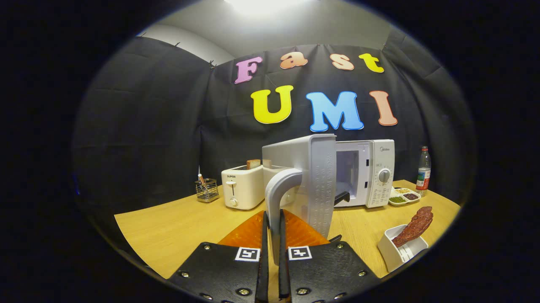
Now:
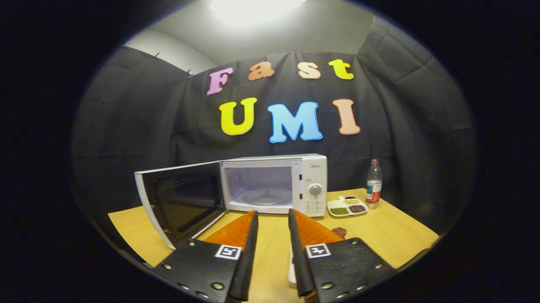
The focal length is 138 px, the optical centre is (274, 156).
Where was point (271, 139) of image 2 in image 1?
[312, 128]
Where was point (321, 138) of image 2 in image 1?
[363, 128]
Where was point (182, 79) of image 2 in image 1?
[205, 69]
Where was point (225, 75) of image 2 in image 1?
[254, 63]
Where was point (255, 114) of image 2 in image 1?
[293, 102]
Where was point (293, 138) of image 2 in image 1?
[335, 127]
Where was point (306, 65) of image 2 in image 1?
[338, 57]
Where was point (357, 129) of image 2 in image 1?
[395, 121]
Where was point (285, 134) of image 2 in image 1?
[327, 123]
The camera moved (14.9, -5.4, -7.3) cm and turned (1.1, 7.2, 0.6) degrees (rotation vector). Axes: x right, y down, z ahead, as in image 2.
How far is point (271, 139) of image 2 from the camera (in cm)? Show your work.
Match in image 1: (312, 128)
Lens distortion: too large to triangulate
Depth ≈ 92.1 cm
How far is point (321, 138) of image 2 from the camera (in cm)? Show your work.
Match in image 1: (363, 128)
Lens distortion: too large to triangulate
Depth ≈ 85.7 cm
